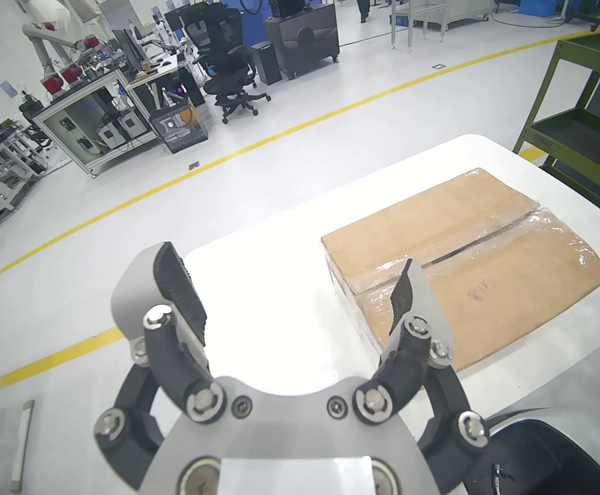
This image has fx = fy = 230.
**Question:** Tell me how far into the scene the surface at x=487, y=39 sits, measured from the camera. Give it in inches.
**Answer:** 100.8 in.

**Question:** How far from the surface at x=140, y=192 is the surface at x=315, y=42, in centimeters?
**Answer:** 294.1 cm.

